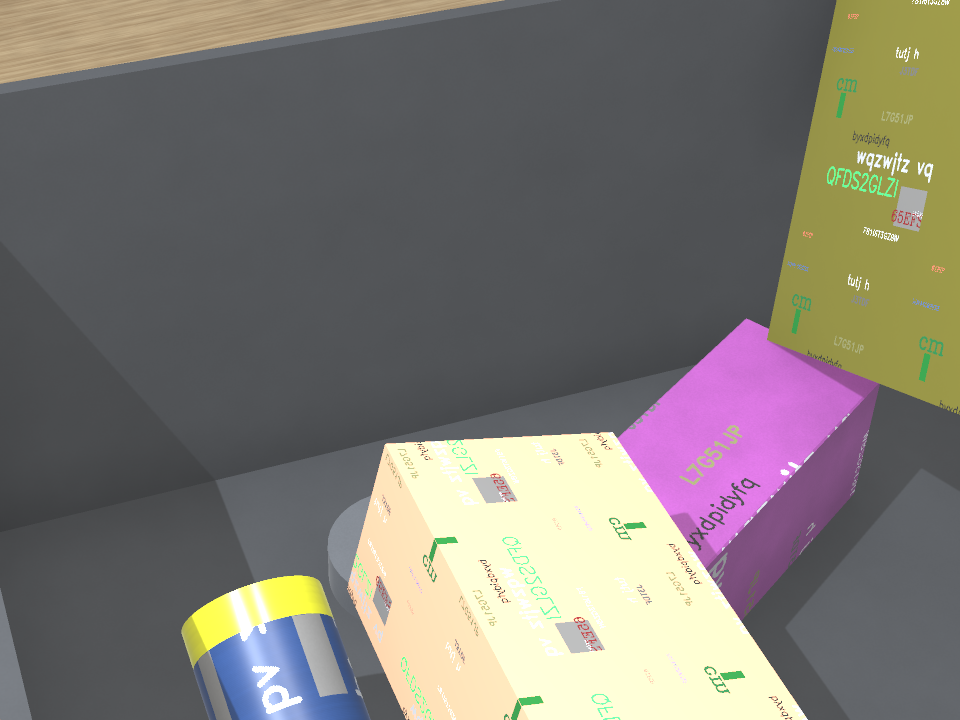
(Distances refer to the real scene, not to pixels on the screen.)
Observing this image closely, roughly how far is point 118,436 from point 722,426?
10.23 inches

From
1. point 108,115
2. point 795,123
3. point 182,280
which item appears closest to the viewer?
point 108,115

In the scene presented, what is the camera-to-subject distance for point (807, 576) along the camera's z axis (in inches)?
29.81

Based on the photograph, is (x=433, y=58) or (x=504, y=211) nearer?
(x=433, y=58)

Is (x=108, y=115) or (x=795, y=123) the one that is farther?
(x=795, y=123)

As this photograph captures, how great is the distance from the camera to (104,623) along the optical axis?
0.725 meters

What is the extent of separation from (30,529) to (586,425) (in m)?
0.260

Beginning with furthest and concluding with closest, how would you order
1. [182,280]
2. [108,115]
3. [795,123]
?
[795,123] > [182,280] > [108,115]

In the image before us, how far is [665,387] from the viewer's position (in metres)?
0.850

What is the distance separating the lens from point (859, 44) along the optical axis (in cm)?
72.8

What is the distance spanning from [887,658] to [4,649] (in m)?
0.411

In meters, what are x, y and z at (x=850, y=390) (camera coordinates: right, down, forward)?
(0.159, 0.013, 0.746)

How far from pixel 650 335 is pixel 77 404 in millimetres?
275

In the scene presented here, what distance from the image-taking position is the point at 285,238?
72.1cm

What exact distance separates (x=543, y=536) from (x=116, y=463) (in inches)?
10.51

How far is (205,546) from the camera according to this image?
2.494 feet

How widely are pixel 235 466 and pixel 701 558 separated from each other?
9.19 inches

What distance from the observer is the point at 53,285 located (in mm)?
693

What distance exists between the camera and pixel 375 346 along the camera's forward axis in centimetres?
77.7

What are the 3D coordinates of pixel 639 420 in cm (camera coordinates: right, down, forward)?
(6.7, 2.5, 72.8)

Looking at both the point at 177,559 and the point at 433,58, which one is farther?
the point at 177,559

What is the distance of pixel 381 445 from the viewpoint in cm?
81.3

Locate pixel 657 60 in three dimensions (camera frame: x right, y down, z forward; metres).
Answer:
(0.075, -0.127, 0.736)
